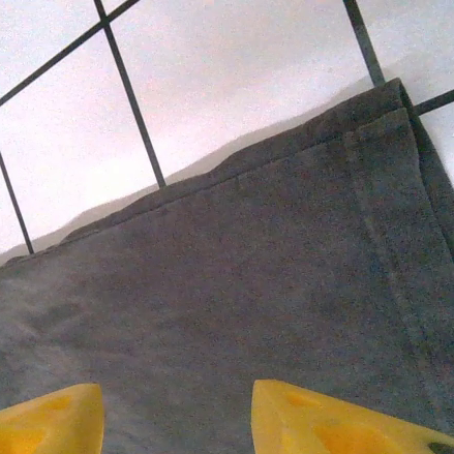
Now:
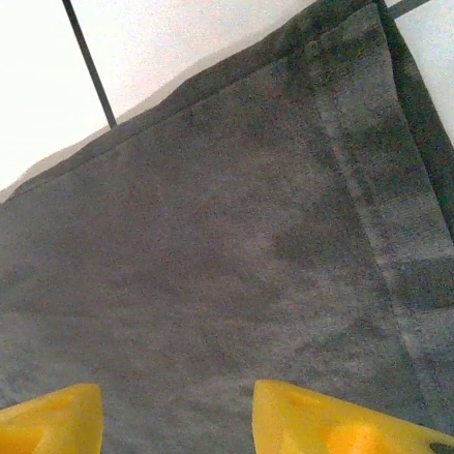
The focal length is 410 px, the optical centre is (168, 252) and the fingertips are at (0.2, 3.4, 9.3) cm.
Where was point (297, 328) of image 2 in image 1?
[327, 374]
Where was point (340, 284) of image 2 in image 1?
[368, 338]
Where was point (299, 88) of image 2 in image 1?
[336, 170]
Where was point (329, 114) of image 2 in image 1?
[362, 192]
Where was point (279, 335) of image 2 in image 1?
[310, 380]
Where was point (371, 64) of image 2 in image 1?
[401, 156]
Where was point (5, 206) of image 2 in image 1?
[56, 250]
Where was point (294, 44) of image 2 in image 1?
[332, 133]
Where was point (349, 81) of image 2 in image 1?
[381, 168]
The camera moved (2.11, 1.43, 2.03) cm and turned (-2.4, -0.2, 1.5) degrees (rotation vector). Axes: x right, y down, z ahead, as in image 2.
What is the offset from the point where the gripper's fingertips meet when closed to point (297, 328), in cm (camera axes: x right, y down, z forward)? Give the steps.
Same point in image 1: (327, 374)
Lens distortion: small
Corrected for the turn = (327, 374) rotated by (2.4, 0.2, -1.5) degrees = (330, 352)
Disparity in x = 330 - 297 = 33 px
Pixels from centre = 330 - 168 = 162 px
Depth = (focal length * move right - pixels from centre * move ahead) / disparity = (410 * 2.11 - 162 * 2.03) / 33 = (865.1 - 328.86) / 33 = 536.24 / 33 = 16.2 cm
Right of the camera = (x - centre x) * depth / focal length = (297 - 168) * 16.2 / 410 = 5.1 cm
Down from the camera = (y - centre y) * depth / focal length = (328 - 252) * 16.2 / 410 = 3.0 cm
From the fingertips = (right, down, depth) - fingertips = (5.1, 3.0, 16.2) - (0.2, 3.4, 9.3) = (4.9, -0.4, 6.9) cm
Would closing now pinch that exact spot? no
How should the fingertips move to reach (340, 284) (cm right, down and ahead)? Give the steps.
Same point in image 1: (368, 338)
Lens distortion: small
Corrected for the turn = (368, 338) rotated by (2.4, 0.2, -1.5) degrees = (370, 315)
Disparity in y = 315 - 284 = 31 px
Pixels from centre = 315 - 252 = 63 px
Depth = (focal length * move down - pixels from centre * move ahead) / disparity = (410 * 1.43 - 63 * 2.03) / 31 = (586.3 - 127.89) / 31 = 458.41 / 31 = 14.8 cm
Right of the camera = (x - centre x) * depth / focal length = (340 - 168) * 14.8 / 410 = 6.2 cm
Down from the camera = (y - centre y) * depth / focal length = (284 - 252) * 14.8 / 410 = 1.2 cm
From the fingertips = (right, down, depth) - fingertips = (6.2, 1.2, 14.8) - (0.2, 3.4, 9.3) = (6.0, -2.2, 5.5) cm
Would closing now pinch that exact spot? no
